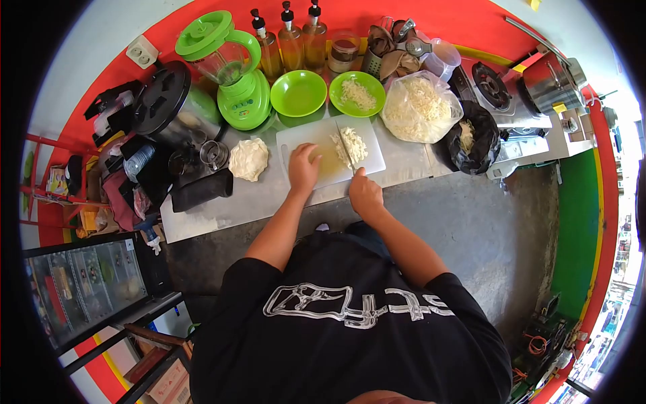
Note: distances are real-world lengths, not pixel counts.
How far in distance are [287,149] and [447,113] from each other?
1.682 ft

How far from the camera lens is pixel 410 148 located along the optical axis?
659mm

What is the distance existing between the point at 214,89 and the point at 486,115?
0.89 meters

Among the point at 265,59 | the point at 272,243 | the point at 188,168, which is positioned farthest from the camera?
the point at 188,168

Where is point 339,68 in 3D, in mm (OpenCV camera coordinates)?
(13, -473, 604)

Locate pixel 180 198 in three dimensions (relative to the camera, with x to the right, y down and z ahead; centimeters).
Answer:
(-53.2, -2.1, 56.1)

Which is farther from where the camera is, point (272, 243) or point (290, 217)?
point (290, 217)

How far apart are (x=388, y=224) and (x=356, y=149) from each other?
26.8cm

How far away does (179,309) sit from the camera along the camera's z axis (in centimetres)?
116.2

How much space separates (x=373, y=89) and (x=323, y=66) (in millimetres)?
189

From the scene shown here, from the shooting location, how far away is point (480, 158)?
0.57 metres

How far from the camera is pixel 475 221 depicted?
1.43 meters

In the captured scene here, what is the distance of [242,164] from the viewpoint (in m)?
0.54

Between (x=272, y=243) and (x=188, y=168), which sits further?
(x=188, y=168)

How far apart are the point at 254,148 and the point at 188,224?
0.35 m

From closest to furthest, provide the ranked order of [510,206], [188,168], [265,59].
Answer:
[265,59], [188,168], [510,206]

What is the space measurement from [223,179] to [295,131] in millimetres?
273

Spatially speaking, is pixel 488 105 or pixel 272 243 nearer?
pixel 272 243

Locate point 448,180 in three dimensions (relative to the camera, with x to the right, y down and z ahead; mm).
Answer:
(882, -191, 1436)

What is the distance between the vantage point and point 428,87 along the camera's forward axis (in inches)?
21.05

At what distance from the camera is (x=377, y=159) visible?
0.61 metres

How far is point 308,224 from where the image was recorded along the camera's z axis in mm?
1337

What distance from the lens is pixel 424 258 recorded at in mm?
391
